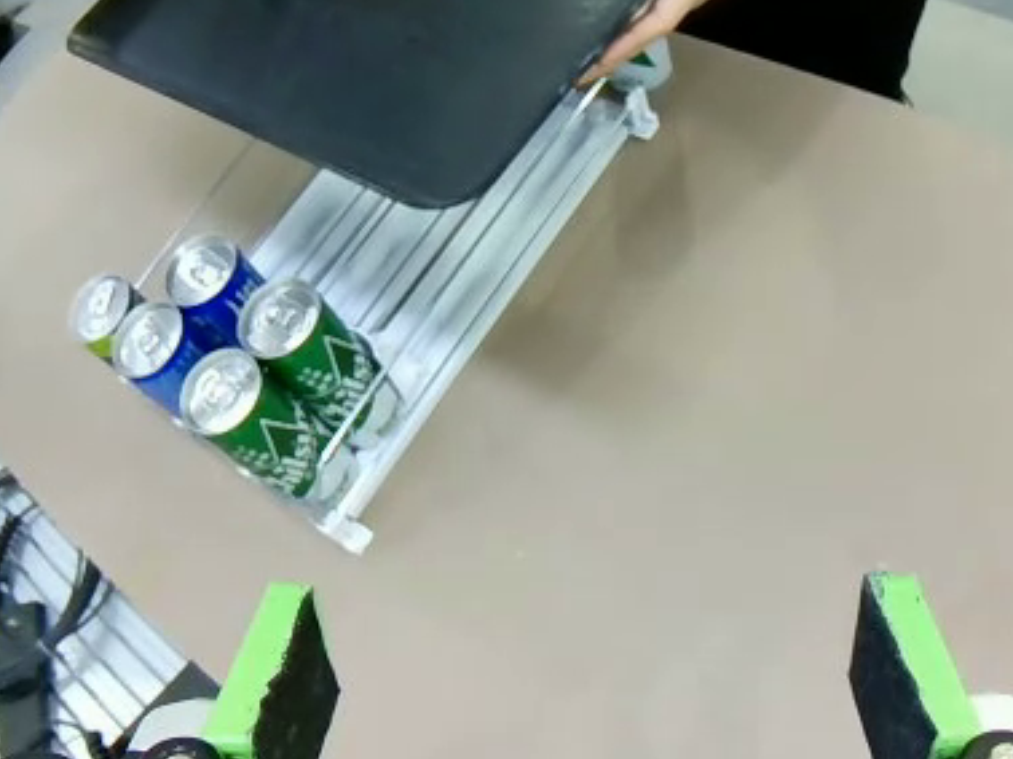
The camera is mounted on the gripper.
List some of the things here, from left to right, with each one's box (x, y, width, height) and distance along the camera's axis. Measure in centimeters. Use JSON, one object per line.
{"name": "green soda can", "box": [70, 274, 75, 88], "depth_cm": 57.2}
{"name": "blue soda can", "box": [113, 303, 91, 115], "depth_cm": 52.4}
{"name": "blue soda can", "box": [166, 236, 97, 115], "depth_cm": 54.2}
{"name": "green soda can", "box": [180, 349, 174, 153], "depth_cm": 49.4}
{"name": "green soda can", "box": [239, 279, 160, 166], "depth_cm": 51.0}
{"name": "silver metal rack", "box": [249, 86, 408, 466], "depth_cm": 67.7}
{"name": "green soda can", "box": [608, 40, 65, 51], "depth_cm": 71.6}

